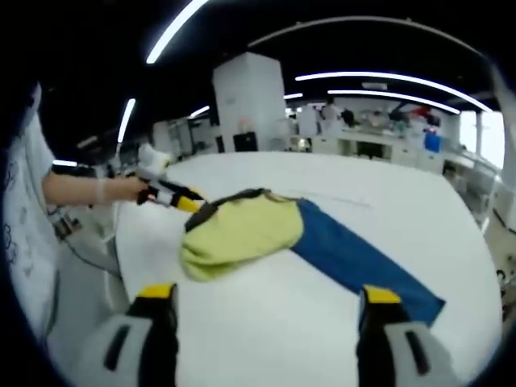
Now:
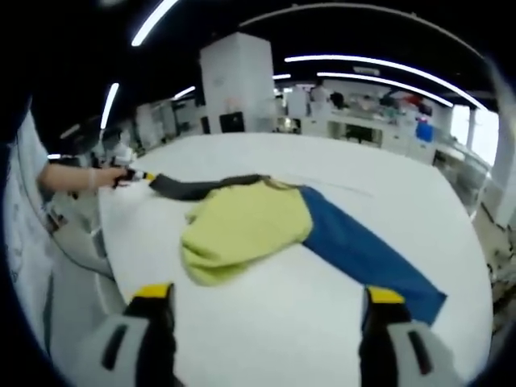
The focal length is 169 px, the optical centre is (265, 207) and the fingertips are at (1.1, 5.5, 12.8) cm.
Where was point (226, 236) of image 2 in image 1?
[222, 239]
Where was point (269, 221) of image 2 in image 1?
[263, 229]
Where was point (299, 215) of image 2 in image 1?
[291, 224]
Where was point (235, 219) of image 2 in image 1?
[233, 226]
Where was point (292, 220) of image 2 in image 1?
[284, 228]
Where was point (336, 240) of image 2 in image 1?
[324, 247]
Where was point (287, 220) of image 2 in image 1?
[279, 228]
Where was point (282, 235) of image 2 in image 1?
[272, 240]
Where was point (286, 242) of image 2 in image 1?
[275, 247]
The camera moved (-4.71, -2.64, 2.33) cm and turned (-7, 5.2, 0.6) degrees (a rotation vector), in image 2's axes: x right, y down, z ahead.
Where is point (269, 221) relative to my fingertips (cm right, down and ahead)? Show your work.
In image 1: (263, 229)
Lens distortion: small
Without the rotation = (263, 229) rotated by (7, -5.2, -0.6) degrees = (248, 208)
Disparity in x = 248 - 269 = -21 px
Pixels from centre = 248 - 265 = -17 px
Depth = (focal length × move right - pixels from centre × move ahead) / disparity = (169 × (-4.71) - (-17) × 2.33) / (-21) = (-795.99 - (-39.61)) / (-21) = -756.38 / (-21) = 36.0 cm
Right of the camera = (x - centre x) × depth / focal length = (269 - 265) × 36.0 / 169 = 0.9 cm
Down from the camera = (y - centre y) × depth / focal length = (221 - 207) × 36.0 / 169 = 3.0 cm
Offset = (right, down, depth) - fingertips = (0.9, 3.0, 36.0) - (1.1, 5.5, 12.8) = (-0.2, -2.5, 23.2) cm
Between the fingers? no
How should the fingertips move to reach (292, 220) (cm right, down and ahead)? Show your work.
In image 1: (284, 228)
Lens distortion: small
Without the rotation = (284, 228) rotated by (7, -5.2, -0.6) degrees = (269, 207)
Disparity in x = 269 - 292 = -23 px
Pixels from centre = 269 - 265 = 4 px
Depth = (focal length × move right - pixels from centre × move ahead) / disparity = (169 × (-4.71) - 4 × 2.33) / (-23) = (-795.99 - 9.32) / (-23) = -805.31 / (-23) = 35.0 cm
Right of the camera = (x - centre x) × depth / focal length = (292 - 265) × 35.0 / 169 = 5.6 cm
Down from the camera = (y - centre y) × depth / focal length = (220 - 207) × 35.0 / 169 = 2.7 cm
Offset = (right, down, depth) - fingertips = (5.6, 2.7, 35.0) - (1.1, 5.5, 12.8) = (4.5, -2.8, 22.2) cm
Between the fingers? no
